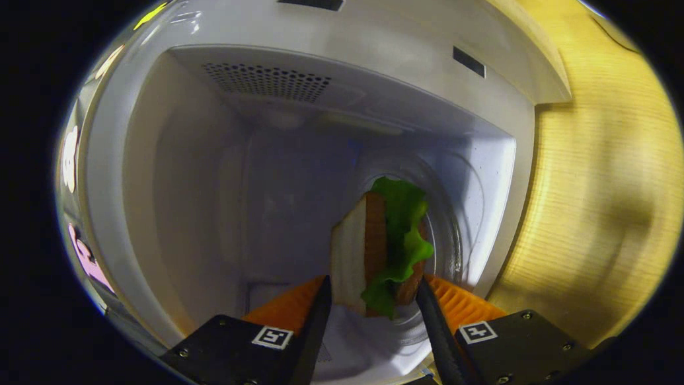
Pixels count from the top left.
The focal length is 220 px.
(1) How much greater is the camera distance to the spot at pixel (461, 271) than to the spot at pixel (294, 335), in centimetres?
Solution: 6.7
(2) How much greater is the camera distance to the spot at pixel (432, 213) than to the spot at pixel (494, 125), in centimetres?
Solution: 8.2
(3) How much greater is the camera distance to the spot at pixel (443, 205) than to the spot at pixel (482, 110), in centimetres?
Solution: 7.8
